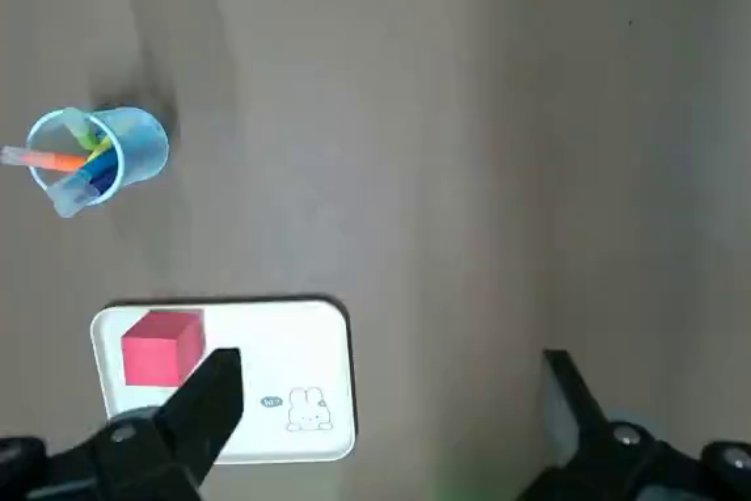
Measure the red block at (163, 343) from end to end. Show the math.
Physical size ≈ 8.4 cm
Endpoints: (163, 311), (163, 386)
Size in pixels = 386 - 311 = 75 px
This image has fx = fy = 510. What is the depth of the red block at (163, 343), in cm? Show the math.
Distance from the camera = focal length * physical size / size in pixels = 510 * 8.4 / 75 = 57.1 cm
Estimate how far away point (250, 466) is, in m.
0.654
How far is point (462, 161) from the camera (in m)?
0.568
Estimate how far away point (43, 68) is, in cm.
54.3
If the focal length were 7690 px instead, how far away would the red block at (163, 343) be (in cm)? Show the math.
Distance from the camera = focal length * physical size / size in pixels = 7690 * 8.4 / 75 = 861.3 cm
